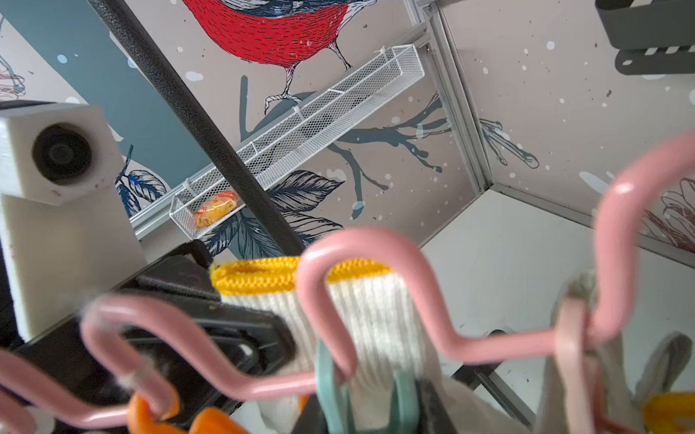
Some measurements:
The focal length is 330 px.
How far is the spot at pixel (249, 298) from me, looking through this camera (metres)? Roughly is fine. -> 0.12m.
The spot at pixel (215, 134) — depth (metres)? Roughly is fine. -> 0.23m.
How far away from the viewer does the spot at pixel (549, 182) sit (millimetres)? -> 619mm.
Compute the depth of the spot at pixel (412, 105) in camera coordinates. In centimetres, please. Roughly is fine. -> 67cm.
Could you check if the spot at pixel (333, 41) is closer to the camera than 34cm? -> No.
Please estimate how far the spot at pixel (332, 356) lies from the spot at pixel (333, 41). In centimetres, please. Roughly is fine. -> 60cm.
